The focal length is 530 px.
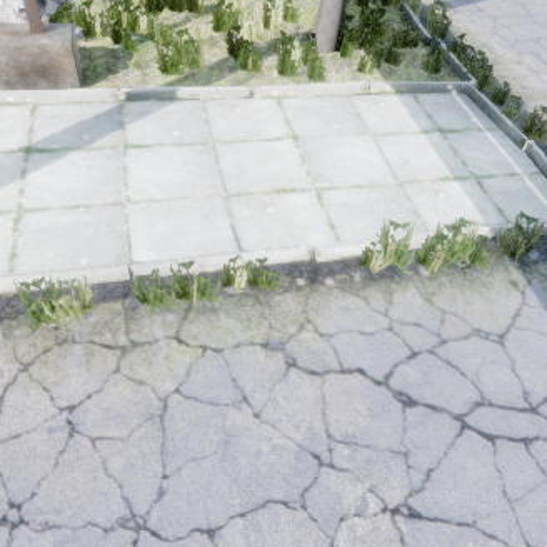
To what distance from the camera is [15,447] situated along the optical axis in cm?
373

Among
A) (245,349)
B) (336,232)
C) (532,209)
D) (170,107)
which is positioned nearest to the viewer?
(245,349)

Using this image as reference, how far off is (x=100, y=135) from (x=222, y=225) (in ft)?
6.93

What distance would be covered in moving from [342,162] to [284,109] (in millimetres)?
1343

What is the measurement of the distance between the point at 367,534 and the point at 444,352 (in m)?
1.69

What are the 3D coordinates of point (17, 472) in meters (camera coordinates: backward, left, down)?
(-3.61, 1.67, 1.31)

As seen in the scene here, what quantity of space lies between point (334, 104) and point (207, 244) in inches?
129

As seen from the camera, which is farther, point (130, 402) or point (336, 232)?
point (336, 232)

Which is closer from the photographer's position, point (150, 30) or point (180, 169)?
point (180, 169)

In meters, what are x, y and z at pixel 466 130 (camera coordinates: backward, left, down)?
(-7.01, -2.60, -1.91)

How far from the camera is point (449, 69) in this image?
27.1ft

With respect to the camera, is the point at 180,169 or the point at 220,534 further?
the point at 180,169

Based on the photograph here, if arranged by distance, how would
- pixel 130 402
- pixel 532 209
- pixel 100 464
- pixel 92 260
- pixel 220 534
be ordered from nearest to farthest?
pixel 220 534
pixel 100 464
pixel 130 402
pixel 92 260
pixel 532 209

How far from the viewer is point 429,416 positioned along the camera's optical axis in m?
4.05

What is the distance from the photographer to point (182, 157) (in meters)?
6.13

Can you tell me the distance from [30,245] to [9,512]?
7.96 ft

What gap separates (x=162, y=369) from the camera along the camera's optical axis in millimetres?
4208

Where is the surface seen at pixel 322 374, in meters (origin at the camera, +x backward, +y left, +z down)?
(-4.26, -0.41, 0.81)

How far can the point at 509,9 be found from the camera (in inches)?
406

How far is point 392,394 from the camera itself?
4.17 metres

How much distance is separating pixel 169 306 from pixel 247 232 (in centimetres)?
119

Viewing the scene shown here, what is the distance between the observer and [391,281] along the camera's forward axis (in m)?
5.01

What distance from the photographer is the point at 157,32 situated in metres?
7.79
